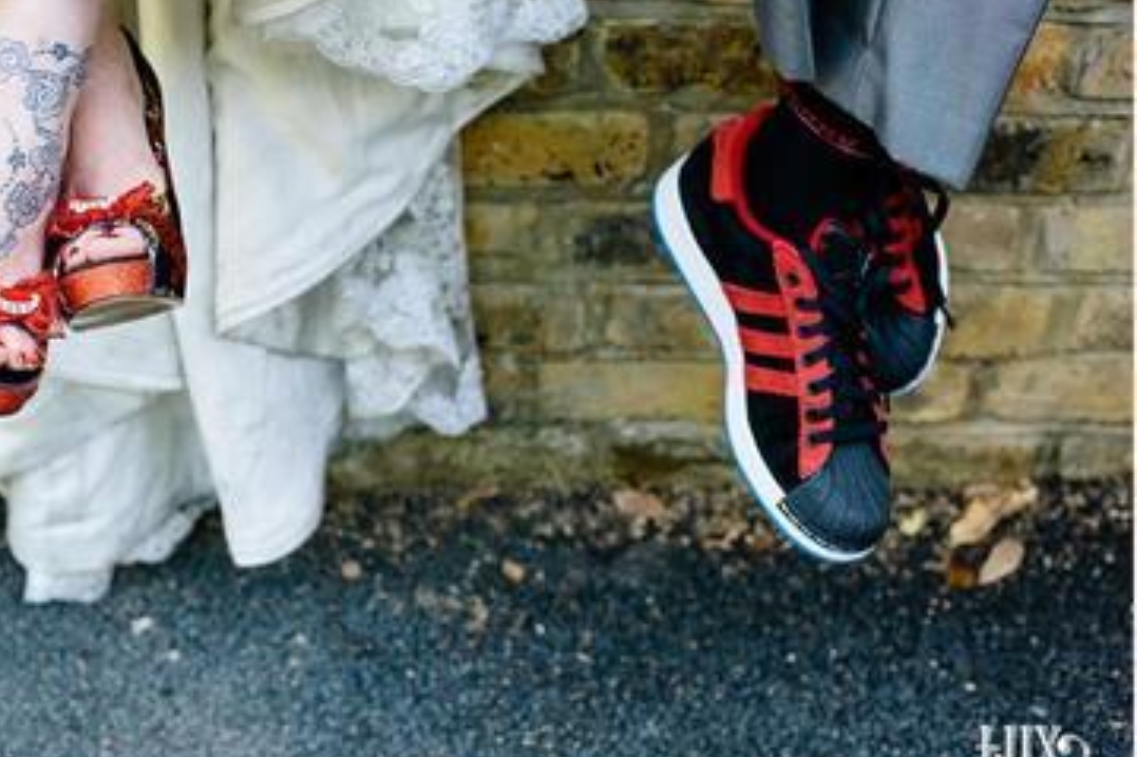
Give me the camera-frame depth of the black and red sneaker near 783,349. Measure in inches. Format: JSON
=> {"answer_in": 74.0}
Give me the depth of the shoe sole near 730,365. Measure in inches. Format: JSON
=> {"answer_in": 74.9}
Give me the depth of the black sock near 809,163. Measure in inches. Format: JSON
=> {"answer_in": 72.9}
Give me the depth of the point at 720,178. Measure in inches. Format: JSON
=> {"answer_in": 75.1}
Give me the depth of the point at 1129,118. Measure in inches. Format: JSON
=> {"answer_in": 83.4}
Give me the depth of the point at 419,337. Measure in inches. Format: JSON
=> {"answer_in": 80.4}
